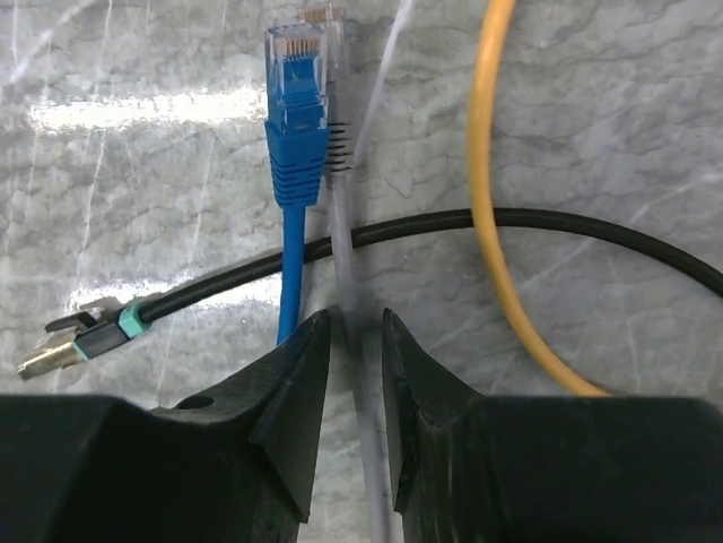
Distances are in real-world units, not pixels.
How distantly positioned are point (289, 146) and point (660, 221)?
0.120m

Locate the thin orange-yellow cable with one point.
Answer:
(484, 204)

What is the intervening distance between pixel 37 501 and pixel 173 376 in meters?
0.139

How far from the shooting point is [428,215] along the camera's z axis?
0.140 metres

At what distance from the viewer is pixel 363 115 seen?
5.29 inches

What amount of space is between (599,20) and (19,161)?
180 mm

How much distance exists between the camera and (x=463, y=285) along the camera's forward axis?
149mm

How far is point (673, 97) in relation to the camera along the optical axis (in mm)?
133

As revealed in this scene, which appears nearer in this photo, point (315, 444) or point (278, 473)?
point (278, 473)

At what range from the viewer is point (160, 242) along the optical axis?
145 millimetres

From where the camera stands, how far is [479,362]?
0.513 ft

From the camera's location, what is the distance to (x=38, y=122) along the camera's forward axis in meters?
0.134

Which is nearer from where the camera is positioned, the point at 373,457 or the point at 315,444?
the point at 315,444

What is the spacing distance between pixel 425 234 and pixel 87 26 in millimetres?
117

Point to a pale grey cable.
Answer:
(341, 216)

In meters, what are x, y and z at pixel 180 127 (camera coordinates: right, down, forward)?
(-0.058, -0.043, 0.135)

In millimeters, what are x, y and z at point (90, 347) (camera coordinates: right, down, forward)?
(-89, 25, 140)

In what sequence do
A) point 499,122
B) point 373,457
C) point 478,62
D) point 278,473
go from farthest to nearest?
point 373,457, point 499,122, point 478,62, point 278,473

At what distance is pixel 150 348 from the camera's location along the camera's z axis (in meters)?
0.155
